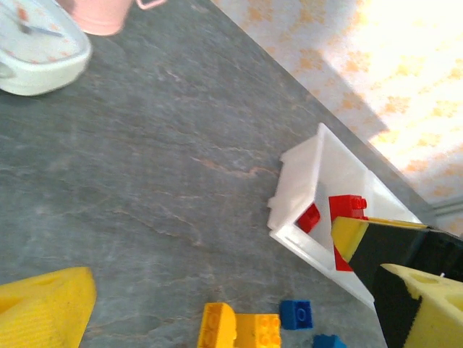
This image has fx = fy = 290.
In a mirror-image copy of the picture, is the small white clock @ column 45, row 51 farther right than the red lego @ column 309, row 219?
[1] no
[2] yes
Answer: [2] yes
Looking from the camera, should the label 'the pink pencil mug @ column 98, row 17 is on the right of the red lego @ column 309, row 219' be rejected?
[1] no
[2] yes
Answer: [2] yes
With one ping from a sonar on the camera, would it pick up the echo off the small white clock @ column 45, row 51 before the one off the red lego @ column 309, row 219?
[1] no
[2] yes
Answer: [2] yes
